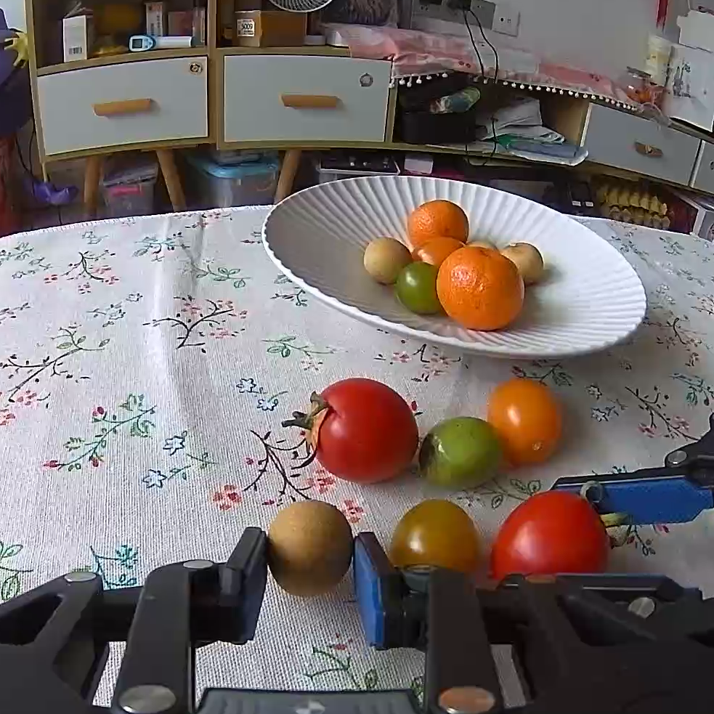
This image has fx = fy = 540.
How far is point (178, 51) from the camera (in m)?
0.878
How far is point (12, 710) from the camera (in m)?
0.050
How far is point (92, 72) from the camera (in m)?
0.865
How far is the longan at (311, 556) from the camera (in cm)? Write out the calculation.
True span ~ 2.8 cm
Endpoints: (307, 501), (314, 595)
Apparent span = sqrt((314 - 307)**2 + (595 - 501)**2) = 94 px
Depth = focal length * true span / apparent span = 540 * 2.8 / 94 = 16.1 cm
